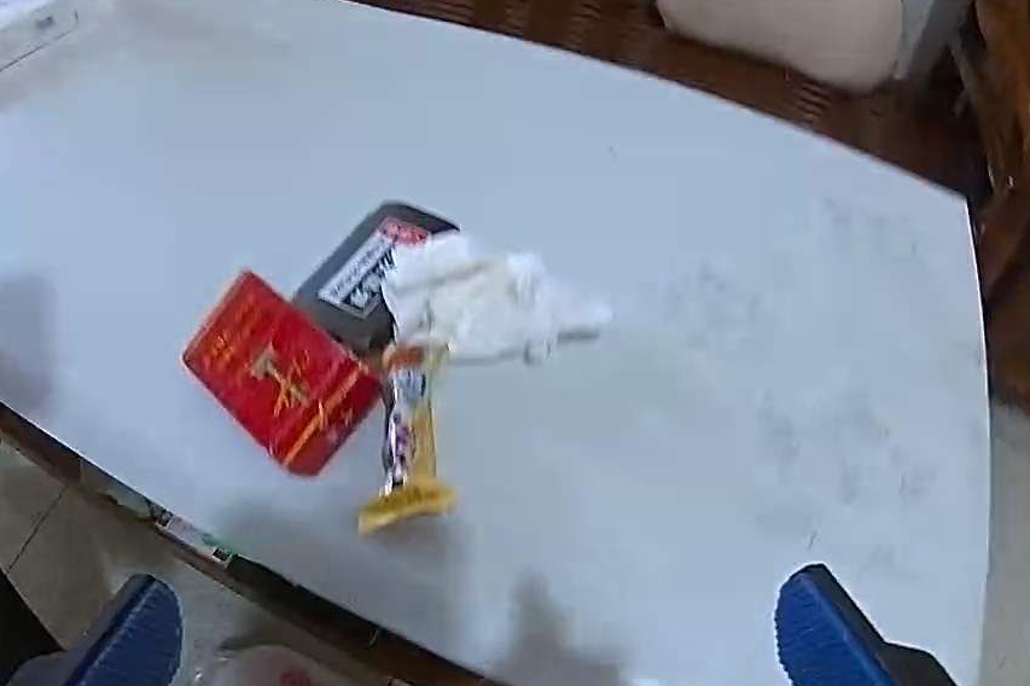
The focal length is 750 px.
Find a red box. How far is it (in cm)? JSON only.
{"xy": [283, 371], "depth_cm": 32.1}
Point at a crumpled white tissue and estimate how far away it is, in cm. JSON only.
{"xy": [498, 298], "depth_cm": 36.4}
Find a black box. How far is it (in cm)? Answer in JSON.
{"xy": [365, 268], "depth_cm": 37.6}
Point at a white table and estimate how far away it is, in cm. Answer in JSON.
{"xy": [727, 371], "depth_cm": 38.4}
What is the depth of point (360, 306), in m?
0.360
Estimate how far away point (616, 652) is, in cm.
28.9
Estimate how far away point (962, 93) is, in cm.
115.9
